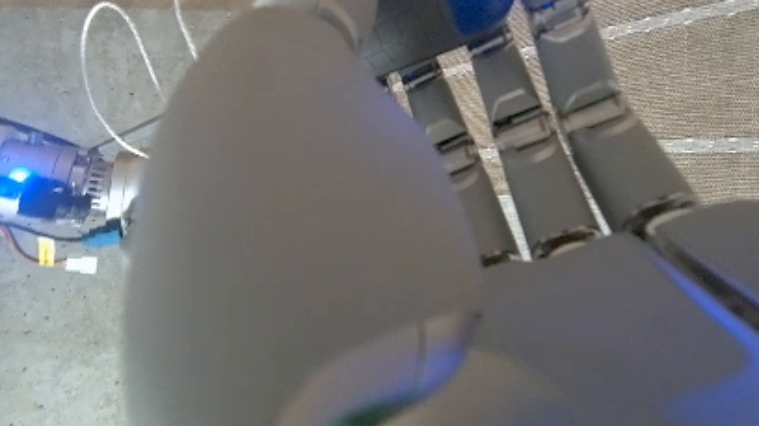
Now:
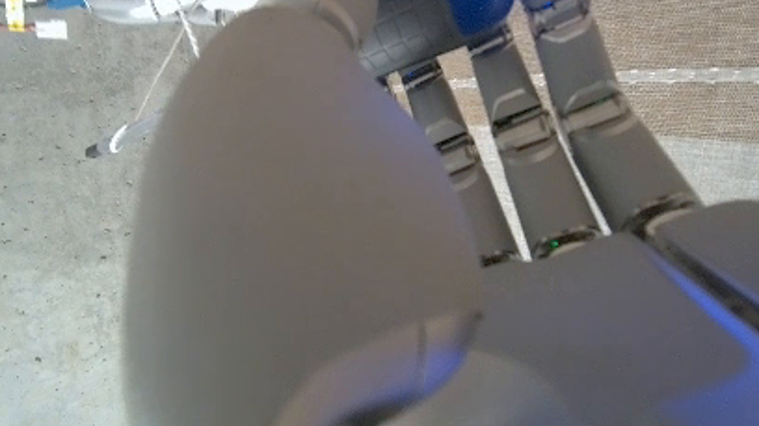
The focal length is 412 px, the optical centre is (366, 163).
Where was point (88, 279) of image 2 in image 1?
[107, 366]
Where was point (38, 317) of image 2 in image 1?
[56, 409]
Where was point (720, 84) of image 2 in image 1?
[741, 153]
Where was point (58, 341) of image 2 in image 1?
out of view
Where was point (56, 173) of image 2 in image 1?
hidden
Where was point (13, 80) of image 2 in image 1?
hidden
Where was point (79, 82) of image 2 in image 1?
hidden
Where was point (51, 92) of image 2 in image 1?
hidden
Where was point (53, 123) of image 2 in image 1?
hidden
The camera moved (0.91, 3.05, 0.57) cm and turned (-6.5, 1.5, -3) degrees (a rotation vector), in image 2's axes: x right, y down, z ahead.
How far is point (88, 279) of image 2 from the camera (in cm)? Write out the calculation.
Match in image 1: (107, 366)
Lens distortion: small, but non-square pixels can throw off triangulation
Estimated depth ≈ 80.2 cm
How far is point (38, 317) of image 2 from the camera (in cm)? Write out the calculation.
Match in image 1: (56, 409)
Lens distortion: small, but non-square pixels can throw off triangulation
Estimated depth ≈ 75.5 cm
